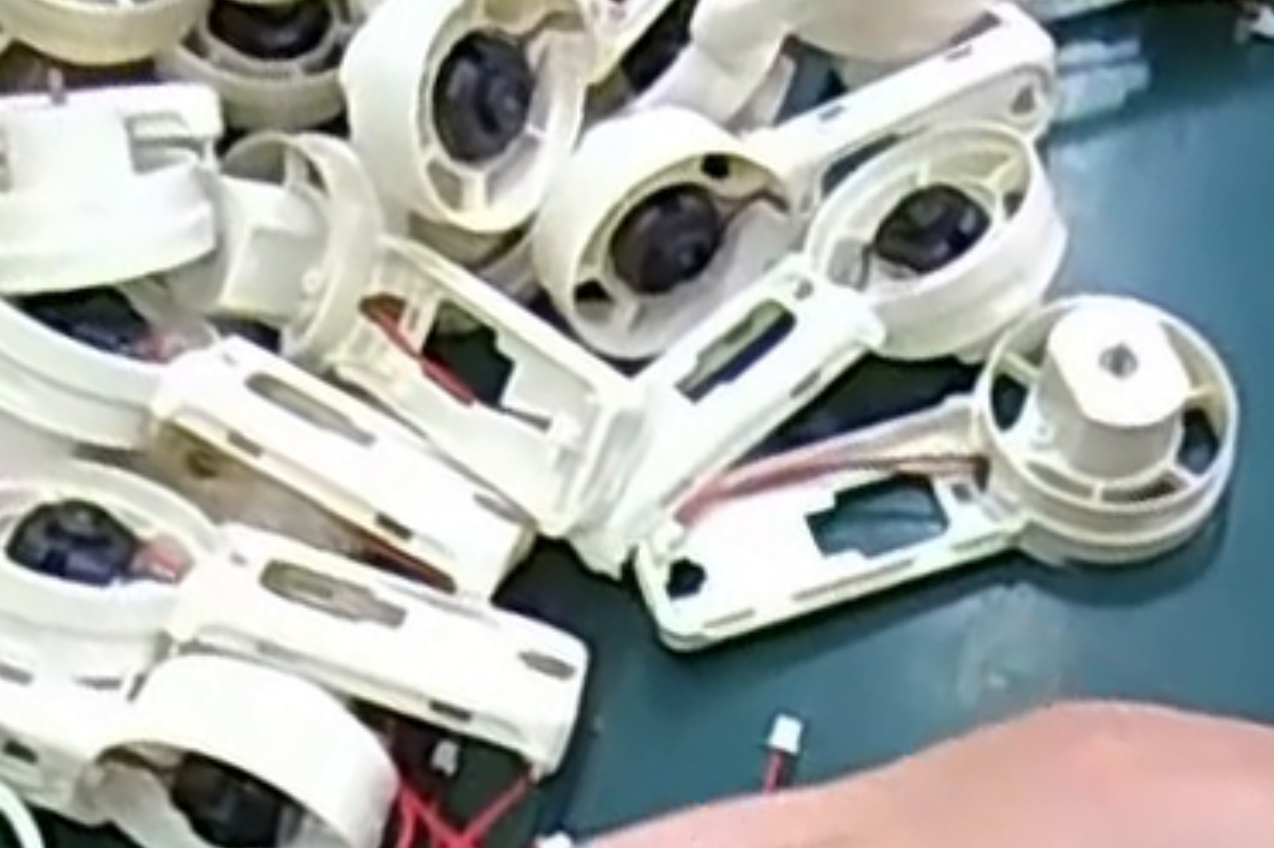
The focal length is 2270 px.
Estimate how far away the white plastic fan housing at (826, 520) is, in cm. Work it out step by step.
Edges: (638, 551), (1240, 432)
True span ≈ 9.3 cm
Apparent span = √((1240 - 638)² + (551 - 432)²) = 614 px
Depth = focal length · true span / apparent span = 2270 · 9.3 / 614 = 34.4 cm
